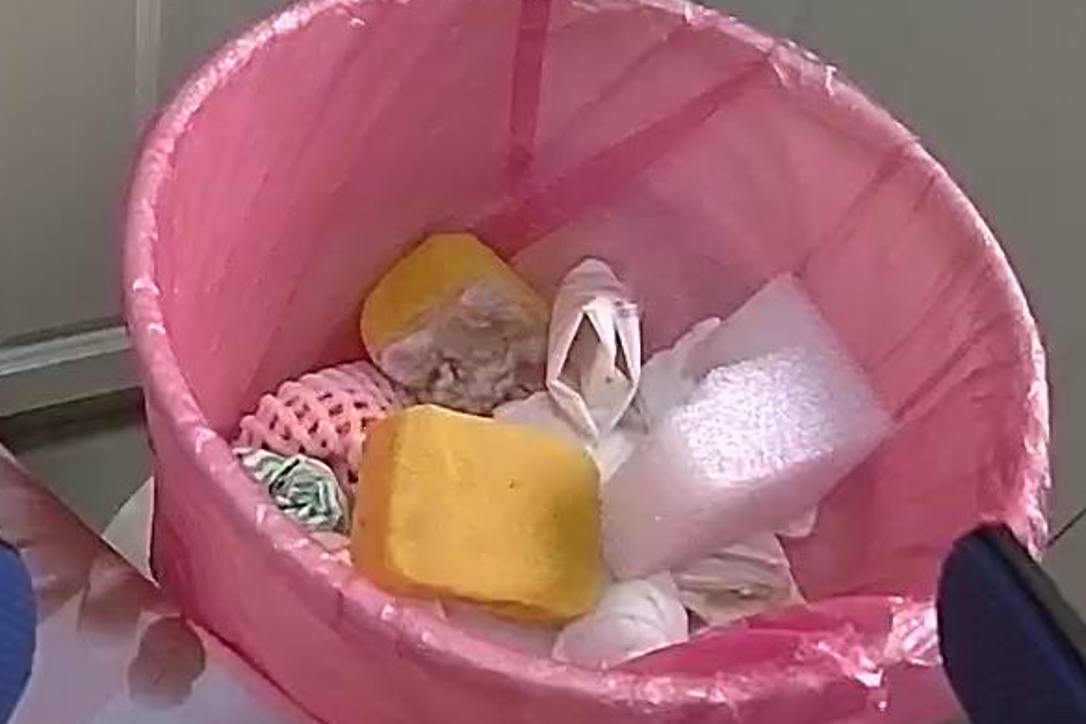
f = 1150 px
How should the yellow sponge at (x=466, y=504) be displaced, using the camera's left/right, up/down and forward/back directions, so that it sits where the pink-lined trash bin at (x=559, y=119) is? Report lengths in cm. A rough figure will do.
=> right by 3 cm; up by 11 cm; forward by 10 cm
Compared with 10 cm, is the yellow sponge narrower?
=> yes
